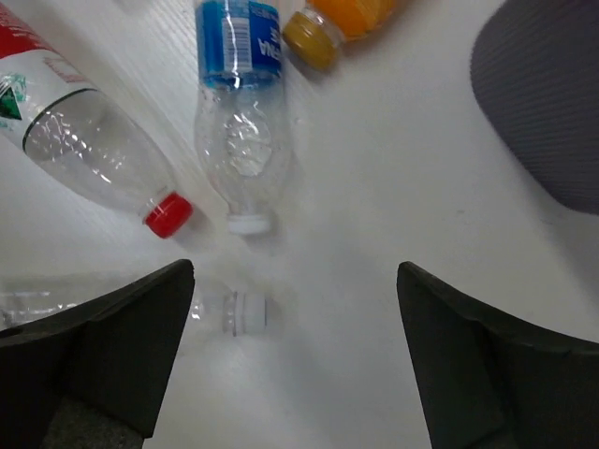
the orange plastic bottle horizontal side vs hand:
right
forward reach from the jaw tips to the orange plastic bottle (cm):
18
